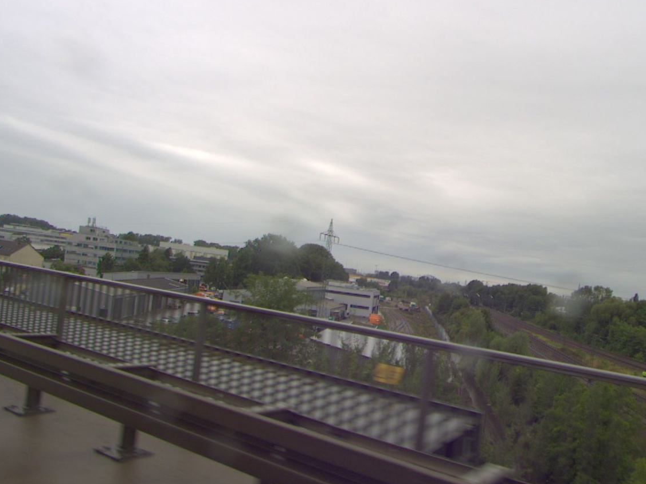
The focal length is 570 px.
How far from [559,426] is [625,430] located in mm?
5396

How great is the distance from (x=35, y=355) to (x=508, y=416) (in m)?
65.9

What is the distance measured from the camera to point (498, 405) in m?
74.3

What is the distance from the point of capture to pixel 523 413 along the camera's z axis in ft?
224

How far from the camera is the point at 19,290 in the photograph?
713cm

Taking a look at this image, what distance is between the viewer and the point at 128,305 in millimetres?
5876

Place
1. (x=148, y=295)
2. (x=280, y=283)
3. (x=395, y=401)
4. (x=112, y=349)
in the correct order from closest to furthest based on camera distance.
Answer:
(x=148, y=295)
(x=112, y=349)
(x=395, y=401)
(x=280, y=283)

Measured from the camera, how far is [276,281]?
129 ft

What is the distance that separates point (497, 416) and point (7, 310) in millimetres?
73945

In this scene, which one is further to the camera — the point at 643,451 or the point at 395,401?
the point at 643,451

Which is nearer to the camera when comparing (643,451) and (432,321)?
(432,321)

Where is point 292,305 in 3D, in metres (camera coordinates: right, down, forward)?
(-1.98, 4.25, 39.48)

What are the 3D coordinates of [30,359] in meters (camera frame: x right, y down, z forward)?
(-1.98, 0.80, 4.20)

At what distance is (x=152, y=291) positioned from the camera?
556cm

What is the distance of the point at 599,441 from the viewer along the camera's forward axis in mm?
40634

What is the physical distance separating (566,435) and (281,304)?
26.4m

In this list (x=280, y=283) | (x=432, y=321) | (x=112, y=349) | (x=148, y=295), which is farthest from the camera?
(x=280, y=283)

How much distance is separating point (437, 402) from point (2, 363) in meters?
23.9

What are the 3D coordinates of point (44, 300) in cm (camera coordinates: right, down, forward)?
(-304, 66, 683)

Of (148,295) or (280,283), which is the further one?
(280,283)

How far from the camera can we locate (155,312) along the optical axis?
5509 millimetres

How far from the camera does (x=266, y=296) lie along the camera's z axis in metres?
40.6

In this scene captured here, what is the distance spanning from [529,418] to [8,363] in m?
71.3
